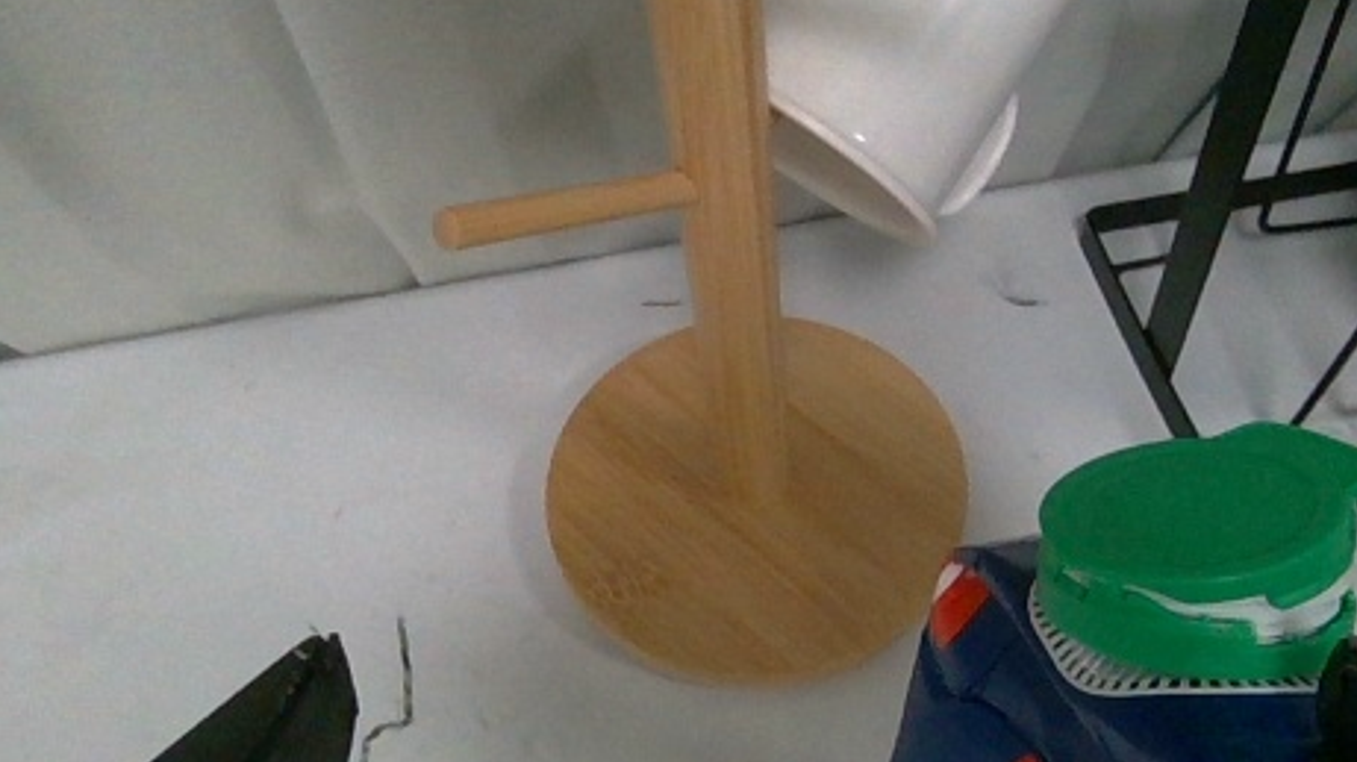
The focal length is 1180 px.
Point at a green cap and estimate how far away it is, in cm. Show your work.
Location: (1196, 551)
Edges: (1043, 536), (1352, 559)
Size in the image = √((1352 - 1043)² + (559 - 536)²) = 310 px
Actual size ≈ 3.1 cm
Distance from the camera = focal length · actual size / size in the image = 1180 · 3.1 / 310 = 11.8 cm
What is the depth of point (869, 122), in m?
0.24
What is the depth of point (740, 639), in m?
0.32
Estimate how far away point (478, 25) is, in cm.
30.3
